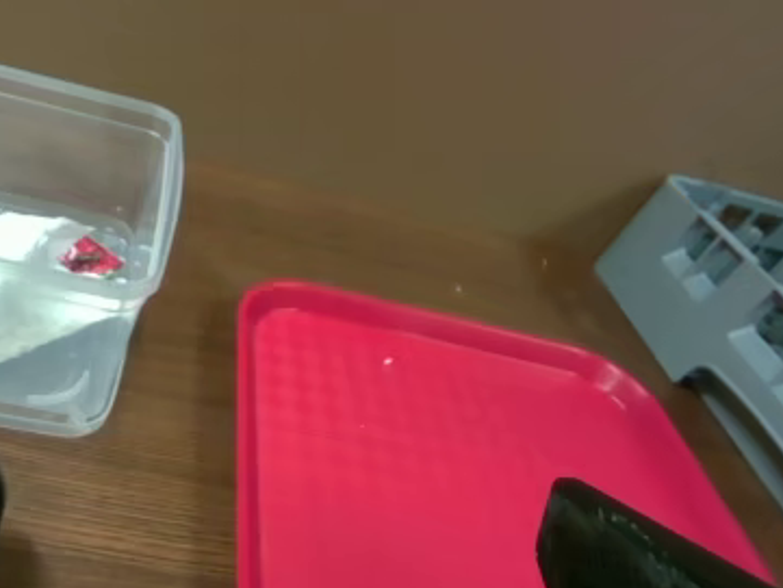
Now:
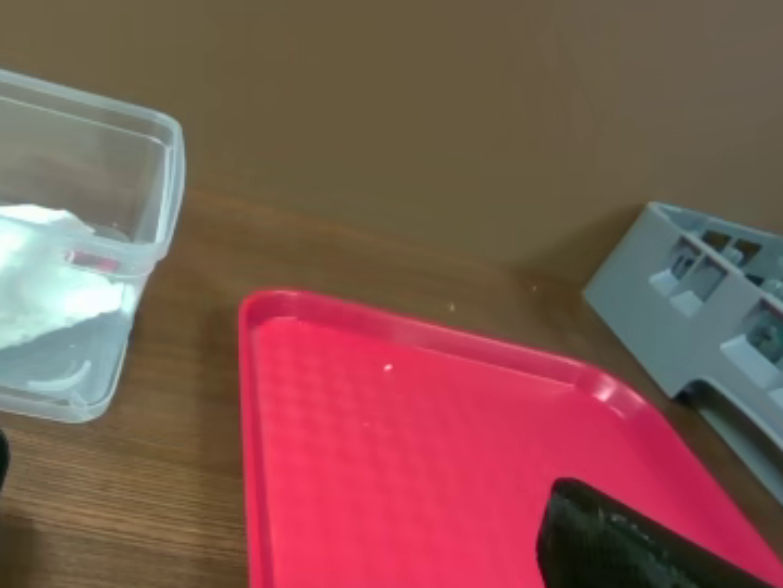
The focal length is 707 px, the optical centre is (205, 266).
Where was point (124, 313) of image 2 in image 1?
[125, 318]
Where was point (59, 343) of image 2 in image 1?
[59, 352]
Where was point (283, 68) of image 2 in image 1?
[291, 41]
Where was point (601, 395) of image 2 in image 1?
[604, 386]
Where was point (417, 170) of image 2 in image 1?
[429, 143]
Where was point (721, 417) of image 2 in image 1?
[723, 405]
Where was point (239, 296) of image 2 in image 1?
[241, 288]
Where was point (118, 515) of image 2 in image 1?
[115, 532]
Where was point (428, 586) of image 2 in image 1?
out of view
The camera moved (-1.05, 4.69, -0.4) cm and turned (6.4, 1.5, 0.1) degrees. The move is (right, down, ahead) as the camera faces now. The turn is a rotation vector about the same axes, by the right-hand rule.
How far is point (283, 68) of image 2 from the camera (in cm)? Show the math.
In image 1: (291, 41)
Lens distortion: small
Corrected for the turn = (291, 41) rotated by (-6.4, -1.5, -0.1) degrees = (270, 126)
Shift in y = 126 - 68 = 58 px
Pixels from centre = 126 - 266 = -140 px
Depth = (focal length * move down - pixels from centre * move ahead) / shift = (707 * 4.69 - (-140) * (-0.4)) / 58 = (3315.83 - 56) / 58 = 3259.83 / 58 = 56.2 cm
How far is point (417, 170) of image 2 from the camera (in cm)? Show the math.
In image 1: (429, 143)
Lens distortion: small
Corrected for the turn = (429, 143) rotated by (-6.4, -1.5, -0.1) degrees = (406, 223)
Shift in y = 223 - 170 = 53 px
Pixels from centre = 223 - 266 = -43 px
Depth = (focal length * move down - pixels from centre * move ahead) / shift = (707 * 4.69 - (-43) * (-0.4)) / 53 = (3315.83 - 17.2) / 53 = 3298.63 / 53 = 62.2 cm
